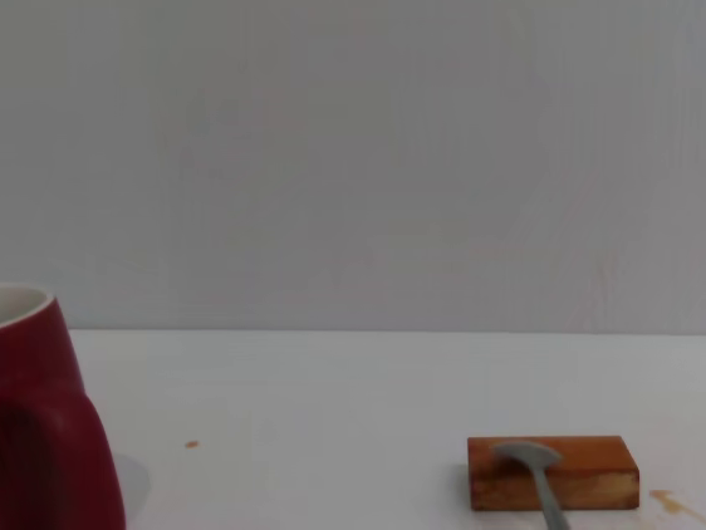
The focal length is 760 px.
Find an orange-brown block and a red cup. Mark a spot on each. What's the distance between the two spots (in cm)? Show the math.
Orange-brown block: at (596, 474), depth ~ 27.9 cm
Red cup: at (52, 479), depth ~ 21.8 cm
Offset in the image plane ~ 17.1 cm
Depth offset = 27.9 - 21.8 = 6.1 cm
Distance = sqrt(offset in the image plane**2 + depth offset**2) = sqrt(17.1**2 + 6.1**2) = 18.2 cm
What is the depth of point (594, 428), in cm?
34.8
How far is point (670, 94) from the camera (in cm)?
42.6
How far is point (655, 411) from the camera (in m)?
0.363
